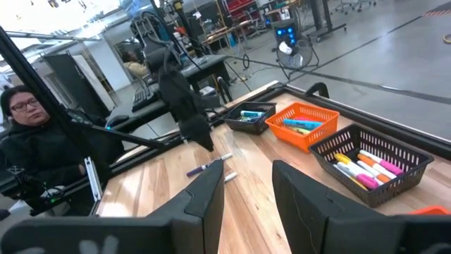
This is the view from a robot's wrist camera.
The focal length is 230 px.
I'm about to grab the black basket at (356,137). How wide is it, in millimeters? No need to be exact. Tell me briefly. Probably around 150 millimetres.
